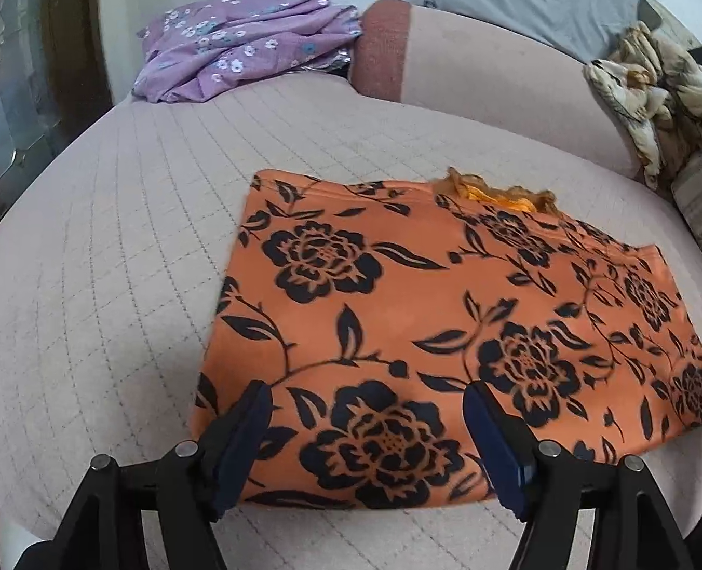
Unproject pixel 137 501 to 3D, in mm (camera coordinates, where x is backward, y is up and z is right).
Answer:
(-54, -54, -56)

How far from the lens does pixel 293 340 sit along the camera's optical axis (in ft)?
0.59

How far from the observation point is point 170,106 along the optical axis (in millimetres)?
463

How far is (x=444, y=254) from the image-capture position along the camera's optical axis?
23.2 cm

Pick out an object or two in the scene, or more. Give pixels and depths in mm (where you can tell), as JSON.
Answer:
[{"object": "pink bolster", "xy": [470, 64], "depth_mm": 515}, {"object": "yellow frill", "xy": [497, 195], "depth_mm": 341}, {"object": "brown-and-cream blanket", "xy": [646, 95]}, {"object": "purple flowered garment", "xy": [242, 42], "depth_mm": 469}, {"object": "pale quilted cover", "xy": [106, 282], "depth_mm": 215}]

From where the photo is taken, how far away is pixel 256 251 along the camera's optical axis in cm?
22.0

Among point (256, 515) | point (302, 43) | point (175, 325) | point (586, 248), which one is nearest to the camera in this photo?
point (256, 515)

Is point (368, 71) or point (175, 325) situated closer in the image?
point (175, 325)

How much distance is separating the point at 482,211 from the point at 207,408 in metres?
0.28

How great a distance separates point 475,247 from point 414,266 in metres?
0.06

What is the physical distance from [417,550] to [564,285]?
0.23 m

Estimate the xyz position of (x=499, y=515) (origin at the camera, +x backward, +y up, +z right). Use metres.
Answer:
(-0.137, -0.133, 0.085)

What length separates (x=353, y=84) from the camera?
600 millimetres

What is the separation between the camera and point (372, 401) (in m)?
0.17

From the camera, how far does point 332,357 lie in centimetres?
17.8

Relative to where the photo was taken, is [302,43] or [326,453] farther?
[302,43]

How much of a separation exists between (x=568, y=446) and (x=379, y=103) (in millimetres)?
578

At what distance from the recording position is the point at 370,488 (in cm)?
13.4
